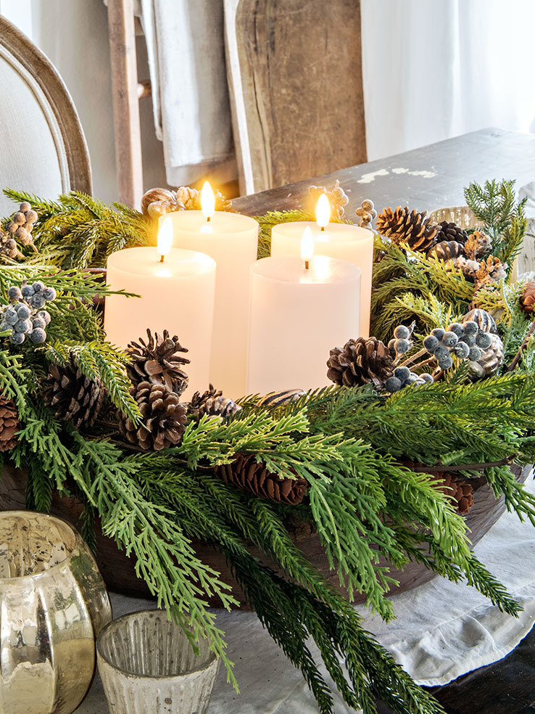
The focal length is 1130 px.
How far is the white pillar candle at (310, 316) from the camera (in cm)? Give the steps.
Endpoints: (299, 255), (299, 389)
Actual size ≈ 6.8 cm
Apparent size = 389 - 255 = 134 px
Depth = focal length · actual size / apparent size = 1130 · 6.8 / 134 = 57.3 cm
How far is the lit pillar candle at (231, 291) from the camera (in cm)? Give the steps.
Endpoints: (208, 183), (229, 396)
Actual size ≈ 12.4 cm
Apparent size = √((229 - 208)² + (396 - 183)²) = 214 px
Depth = focal length · actual size / apparent size = 1130 · 12.4 / 214 = 65.5 cm
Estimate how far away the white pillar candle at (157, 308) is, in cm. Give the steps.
Endpoints: (182, 249), (182, 400)
Actual size ≈ 7.6 cm
Apparent size = 400 - 249 = 151 px
Depth = focal length · actual size / apparent size = 1130 · 7.6 / 151 = 56.9 cm
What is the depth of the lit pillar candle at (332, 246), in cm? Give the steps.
Endpoints: (272, 229), (369, 315)
Actual size ≈ 7.5 cm
Apparent size = √((369 - 272)² + (315 - 229)²) = 130 px
Depth = focal length · actual size / apparent size = 1130 · 7.5 / 130 = 65.2 cm
